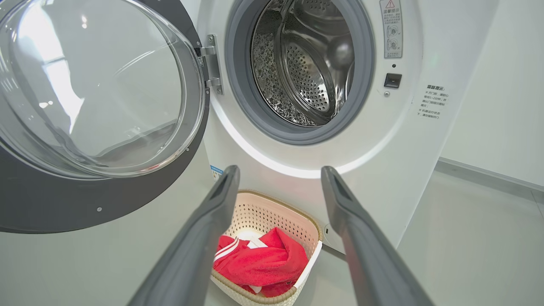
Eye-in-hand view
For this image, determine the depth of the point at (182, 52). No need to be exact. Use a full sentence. In this image, the depth of the point at (182, 52) is roughly 42 centimeters.
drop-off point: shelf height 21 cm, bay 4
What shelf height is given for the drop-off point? The shelf height is 21 cm.
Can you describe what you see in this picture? A front-loading washing machine stands with its round door open, and a light-coloured basket holding red and white fabric sits on the floor in front of it, between my gripper's fingers.
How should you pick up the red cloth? Pinch a raised fold and lift.
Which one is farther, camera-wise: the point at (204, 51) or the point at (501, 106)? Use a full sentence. In terms of distance to the camera, between the point at (204, 51) and the point at (501, 106) the larger belongs to the point at (501, 106).
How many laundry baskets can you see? Just one.
